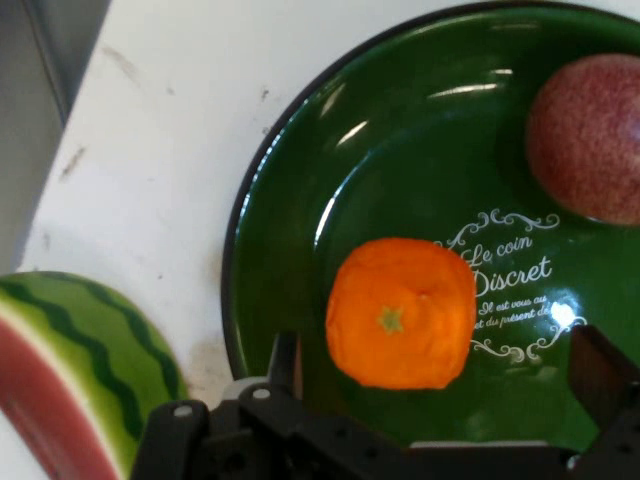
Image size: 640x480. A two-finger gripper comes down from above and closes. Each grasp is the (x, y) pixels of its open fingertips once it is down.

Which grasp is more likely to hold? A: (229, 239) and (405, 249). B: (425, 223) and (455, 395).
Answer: B

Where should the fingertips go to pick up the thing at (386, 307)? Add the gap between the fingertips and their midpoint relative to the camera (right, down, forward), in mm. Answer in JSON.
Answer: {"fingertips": [[357, 224], [451, 408]], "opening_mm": 82, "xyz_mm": [33, 30, 245]}

